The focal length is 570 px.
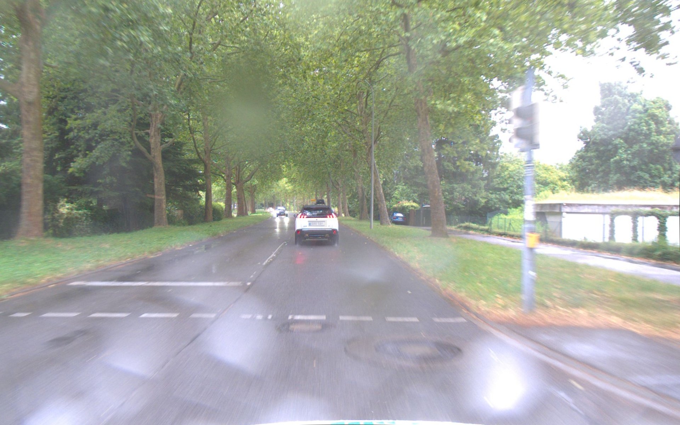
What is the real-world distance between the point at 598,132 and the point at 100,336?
202ft

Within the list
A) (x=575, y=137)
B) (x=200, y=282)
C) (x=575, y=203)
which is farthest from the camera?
(x=575, y=137)

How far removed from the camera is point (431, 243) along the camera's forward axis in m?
19.3

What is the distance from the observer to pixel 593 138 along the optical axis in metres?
61.0

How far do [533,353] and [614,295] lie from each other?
3.10 metres

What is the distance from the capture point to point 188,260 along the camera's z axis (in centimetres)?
1588

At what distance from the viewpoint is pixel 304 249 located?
2190 cm

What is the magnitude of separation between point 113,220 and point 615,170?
4827 cm

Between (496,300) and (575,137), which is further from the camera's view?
(575,137)

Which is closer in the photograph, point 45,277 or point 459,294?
point 459,294

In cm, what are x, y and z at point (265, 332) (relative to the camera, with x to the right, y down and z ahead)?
(-97, 143, 697)

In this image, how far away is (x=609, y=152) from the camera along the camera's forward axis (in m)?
66.3

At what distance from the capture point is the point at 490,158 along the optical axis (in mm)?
51381

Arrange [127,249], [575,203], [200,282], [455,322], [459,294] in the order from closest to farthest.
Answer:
[455,322]
[459,294]
[200,282]
[127,249]
[575,203]

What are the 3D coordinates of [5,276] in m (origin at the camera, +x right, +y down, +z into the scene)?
(-6.15, 1.16, 10.34)

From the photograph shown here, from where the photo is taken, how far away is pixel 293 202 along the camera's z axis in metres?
21.9

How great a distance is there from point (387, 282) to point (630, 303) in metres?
4.88

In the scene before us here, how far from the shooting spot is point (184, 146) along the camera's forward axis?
5612 centimetres

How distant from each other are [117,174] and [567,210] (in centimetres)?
3040

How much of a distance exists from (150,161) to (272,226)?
21.1 metres

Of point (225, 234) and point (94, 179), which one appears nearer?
point (225, 234)

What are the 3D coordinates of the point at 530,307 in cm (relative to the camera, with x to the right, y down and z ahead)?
(262, 133, 808)

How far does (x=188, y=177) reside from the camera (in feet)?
153
